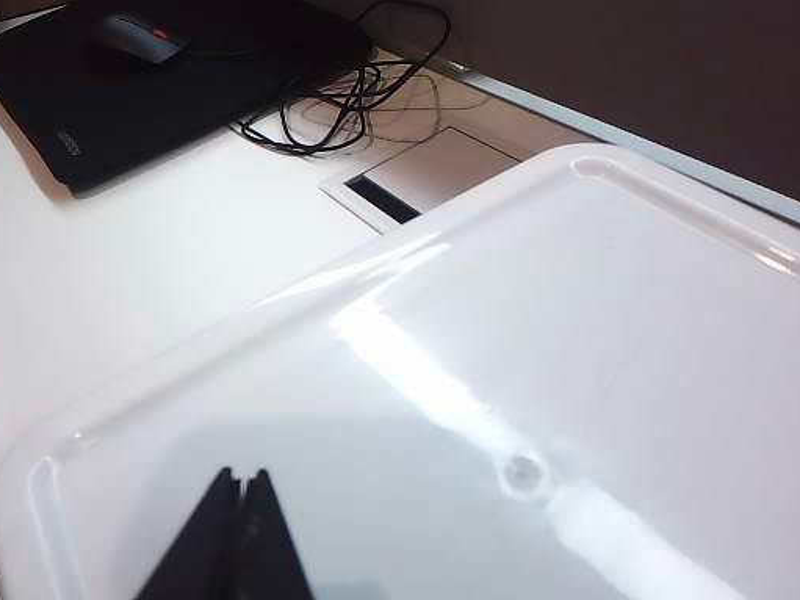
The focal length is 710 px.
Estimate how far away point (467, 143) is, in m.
0.488
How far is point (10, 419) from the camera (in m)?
0.367
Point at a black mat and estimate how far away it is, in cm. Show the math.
Position in the image: (180, 60)
Edges: (18, 125), (293, 0)
Apparent size = √((293 - 18)² + (125 - 0)²) = 302 px
Real size ≈ 27.7 cm
Distance from the camera = focal length × real size / apparent size = 710 × 27.7 / 302 = 65.1 cm
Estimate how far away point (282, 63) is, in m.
0.588
